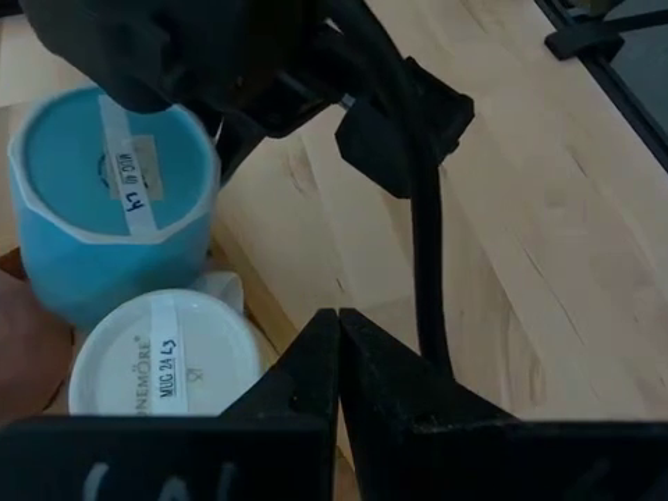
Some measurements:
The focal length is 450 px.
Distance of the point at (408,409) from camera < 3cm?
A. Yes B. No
B.
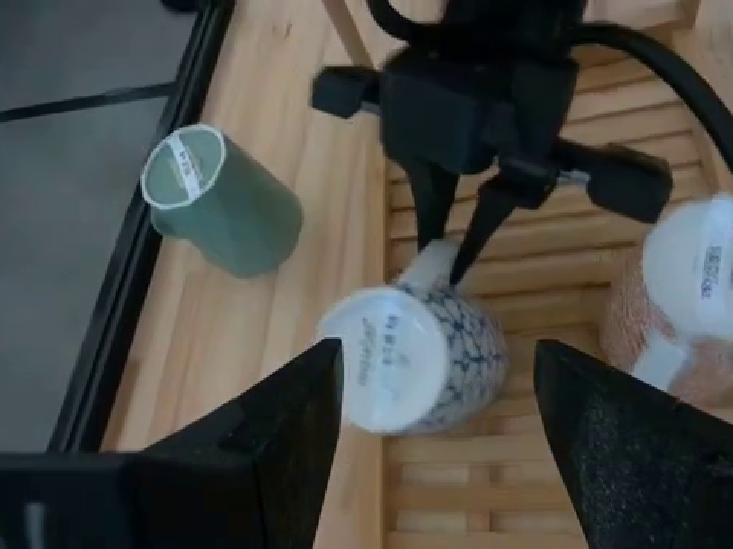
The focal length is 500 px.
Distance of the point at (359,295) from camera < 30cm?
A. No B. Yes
B.
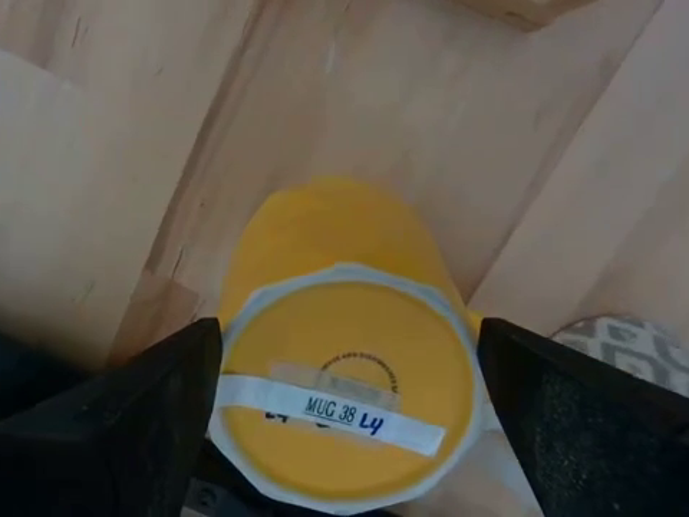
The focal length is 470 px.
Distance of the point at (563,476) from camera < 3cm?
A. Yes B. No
B.
